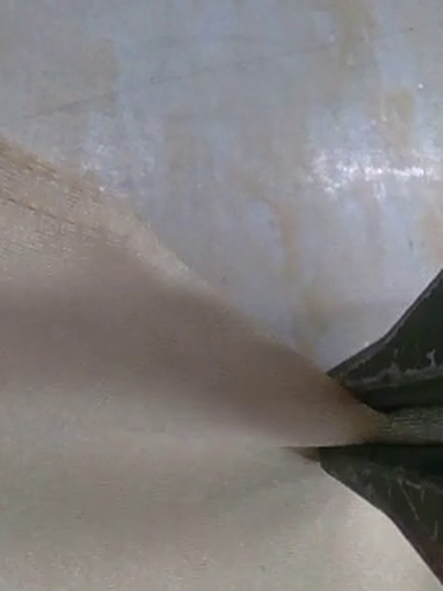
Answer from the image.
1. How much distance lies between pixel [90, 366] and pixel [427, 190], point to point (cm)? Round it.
Looks like 8 cm.
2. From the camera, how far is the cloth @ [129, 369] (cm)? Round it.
It's about 13 cm away.
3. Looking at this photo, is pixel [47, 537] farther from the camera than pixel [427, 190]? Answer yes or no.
No
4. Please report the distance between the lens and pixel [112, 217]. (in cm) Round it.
About 13 cm.
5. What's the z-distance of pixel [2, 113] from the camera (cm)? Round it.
Maybe 12 cm.
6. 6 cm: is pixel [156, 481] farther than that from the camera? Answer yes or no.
Yes
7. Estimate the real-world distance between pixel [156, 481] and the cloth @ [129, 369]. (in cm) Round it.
Close to 2 cm.
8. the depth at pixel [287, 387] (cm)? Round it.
That's 14 cm.
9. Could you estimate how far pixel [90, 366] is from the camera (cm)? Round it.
It's 12 cm away.
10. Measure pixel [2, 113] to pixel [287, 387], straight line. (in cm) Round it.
approx 6 cm
